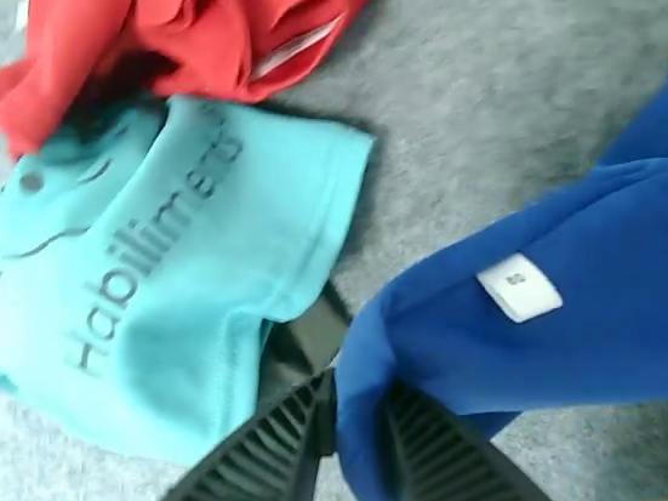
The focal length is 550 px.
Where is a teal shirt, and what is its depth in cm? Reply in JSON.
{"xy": [159, 277], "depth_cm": 20.5}
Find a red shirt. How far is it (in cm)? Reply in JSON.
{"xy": [159, 47], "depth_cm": 23.6}
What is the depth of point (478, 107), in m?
0.25
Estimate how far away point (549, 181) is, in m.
0.24
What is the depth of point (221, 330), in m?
0.23
